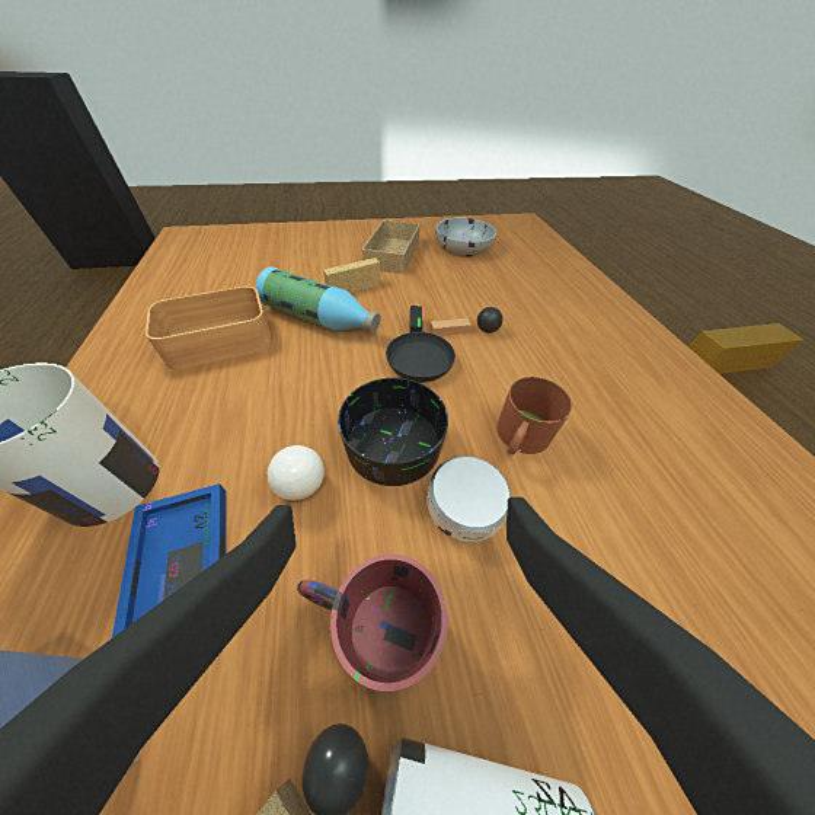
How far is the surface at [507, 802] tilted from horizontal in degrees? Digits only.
39
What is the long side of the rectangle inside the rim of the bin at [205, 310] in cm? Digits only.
14.8
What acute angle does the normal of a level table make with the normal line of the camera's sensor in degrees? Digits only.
41
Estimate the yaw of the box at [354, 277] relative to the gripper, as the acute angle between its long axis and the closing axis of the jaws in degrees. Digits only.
30
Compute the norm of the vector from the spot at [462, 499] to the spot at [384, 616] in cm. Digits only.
12.3
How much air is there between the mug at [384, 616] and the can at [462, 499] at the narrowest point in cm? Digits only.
5.8
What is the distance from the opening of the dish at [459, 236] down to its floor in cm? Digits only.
4.1
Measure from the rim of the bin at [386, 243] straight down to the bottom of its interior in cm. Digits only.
3.8
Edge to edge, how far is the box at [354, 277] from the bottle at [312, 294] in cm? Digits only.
3.0
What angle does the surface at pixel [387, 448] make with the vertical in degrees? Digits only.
90
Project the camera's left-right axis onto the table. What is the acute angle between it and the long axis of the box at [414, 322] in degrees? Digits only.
89
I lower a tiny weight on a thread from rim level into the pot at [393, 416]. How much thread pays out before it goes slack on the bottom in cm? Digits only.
5.2
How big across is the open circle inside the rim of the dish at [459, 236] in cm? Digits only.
13.0
